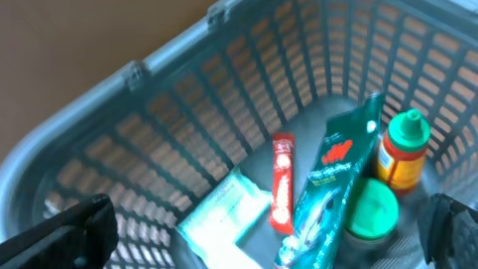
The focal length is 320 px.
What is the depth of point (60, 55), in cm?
35.3
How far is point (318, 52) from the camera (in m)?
0.454
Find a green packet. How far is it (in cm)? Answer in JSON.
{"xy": [226, 214], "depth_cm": 45.0}
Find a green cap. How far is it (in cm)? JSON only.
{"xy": [409, 127], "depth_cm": 32.6}
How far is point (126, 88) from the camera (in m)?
0.309
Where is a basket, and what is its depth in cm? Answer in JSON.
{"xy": [345, 26], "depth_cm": 41.5}
